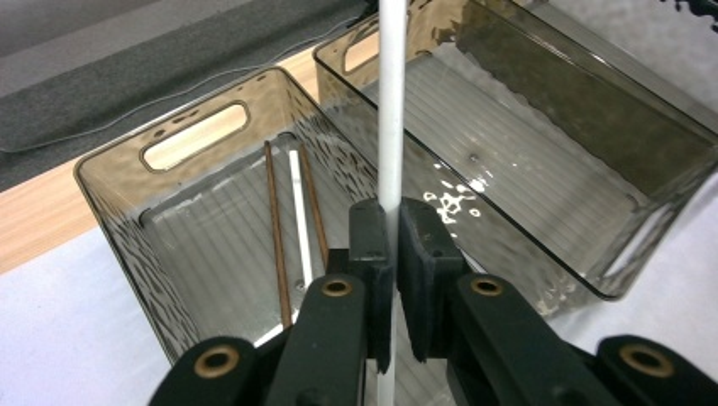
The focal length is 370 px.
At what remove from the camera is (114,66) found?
1265 mm

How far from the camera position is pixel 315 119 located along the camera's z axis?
0.274 metres

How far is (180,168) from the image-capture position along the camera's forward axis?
29.2 cm

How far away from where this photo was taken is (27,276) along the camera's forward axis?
0.271m

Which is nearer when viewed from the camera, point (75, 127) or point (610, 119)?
point (610, 119)

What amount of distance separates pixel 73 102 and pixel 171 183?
1220 millimetres

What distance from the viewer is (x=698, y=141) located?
25.4 cm

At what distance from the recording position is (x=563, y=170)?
0.330 metres

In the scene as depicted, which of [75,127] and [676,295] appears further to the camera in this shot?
[75,127]

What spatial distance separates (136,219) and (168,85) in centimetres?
113.1

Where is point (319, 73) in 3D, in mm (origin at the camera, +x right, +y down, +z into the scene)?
(-31, -102, 287)

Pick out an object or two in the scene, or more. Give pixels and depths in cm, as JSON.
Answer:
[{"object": "white chopstick", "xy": [390, 119], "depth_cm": 8.2}]

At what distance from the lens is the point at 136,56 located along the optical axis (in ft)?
4.235

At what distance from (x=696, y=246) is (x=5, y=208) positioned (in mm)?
585

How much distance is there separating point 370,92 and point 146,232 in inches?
9.35

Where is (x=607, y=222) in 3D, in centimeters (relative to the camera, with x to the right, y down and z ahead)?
(20.9, 1.6, 30.6)

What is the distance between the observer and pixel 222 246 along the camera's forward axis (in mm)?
285

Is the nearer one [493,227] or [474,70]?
[493,227]
